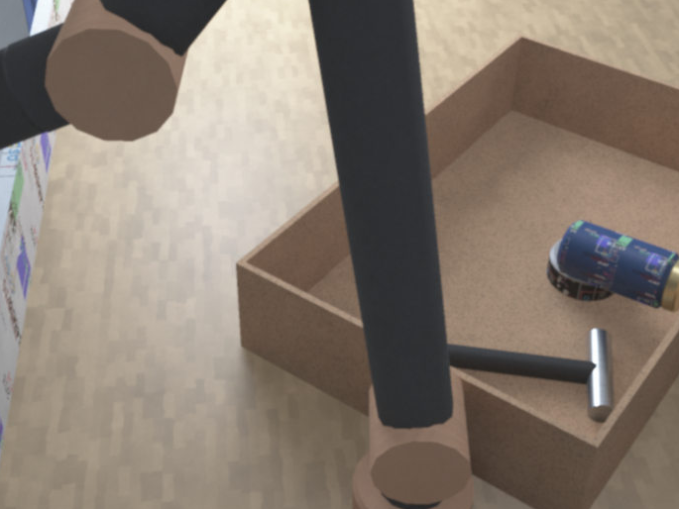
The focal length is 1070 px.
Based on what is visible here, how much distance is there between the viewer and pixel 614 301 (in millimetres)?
1222

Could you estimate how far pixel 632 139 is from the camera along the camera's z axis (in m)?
1.43

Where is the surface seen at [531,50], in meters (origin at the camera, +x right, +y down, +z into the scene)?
(0.261, -0.278, 1.453)

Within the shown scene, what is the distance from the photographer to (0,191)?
45.69 inches

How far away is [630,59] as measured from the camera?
5.400 ft

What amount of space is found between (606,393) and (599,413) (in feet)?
0.07

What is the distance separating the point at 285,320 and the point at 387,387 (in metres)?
0.24

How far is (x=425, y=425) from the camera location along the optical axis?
0.88 metres

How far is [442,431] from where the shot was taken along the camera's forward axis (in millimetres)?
887

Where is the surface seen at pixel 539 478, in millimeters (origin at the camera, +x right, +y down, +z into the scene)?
(183, 205, 977)

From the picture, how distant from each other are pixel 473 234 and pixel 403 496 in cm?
46.7

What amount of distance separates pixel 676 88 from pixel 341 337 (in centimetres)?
60.1

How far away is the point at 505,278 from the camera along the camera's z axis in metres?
1.25

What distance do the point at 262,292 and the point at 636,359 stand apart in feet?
1.35

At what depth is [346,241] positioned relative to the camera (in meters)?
1.26

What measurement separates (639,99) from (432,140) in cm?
28.4

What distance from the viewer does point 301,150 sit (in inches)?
57.02

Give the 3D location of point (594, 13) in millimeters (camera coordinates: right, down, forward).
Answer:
(418, -396, 1760)
